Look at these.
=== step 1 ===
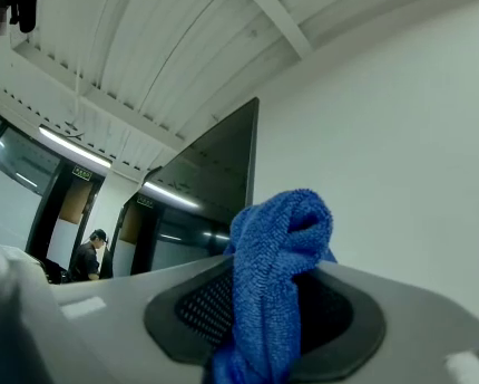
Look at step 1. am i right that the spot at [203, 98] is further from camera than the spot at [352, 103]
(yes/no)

yes

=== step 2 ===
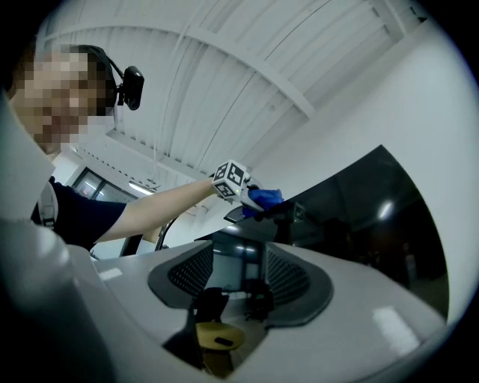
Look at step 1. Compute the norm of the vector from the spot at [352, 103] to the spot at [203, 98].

About 1403 mm.

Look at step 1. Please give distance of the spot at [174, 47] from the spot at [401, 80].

1532 mm or so.

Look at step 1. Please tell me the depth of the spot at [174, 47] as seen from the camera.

1062 mm, roughly.

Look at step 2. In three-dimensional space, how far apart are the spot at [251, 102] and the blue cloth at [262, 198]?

~1173 mm

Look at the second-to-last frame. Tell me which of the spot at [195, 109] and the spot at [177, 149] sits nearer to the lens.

It looks like the spot at [195, 109] is nearer.

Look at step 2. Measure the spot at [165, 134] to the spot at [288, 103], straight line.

Close to 1686 mm.

